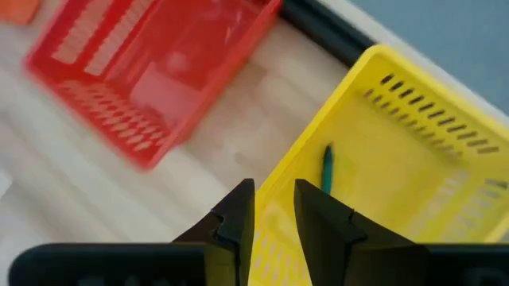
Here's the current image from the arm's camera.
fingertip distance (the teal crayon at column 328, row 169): 9.7 centimetres
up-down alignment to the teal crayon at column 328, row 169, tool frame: down: 3.0 centimetres
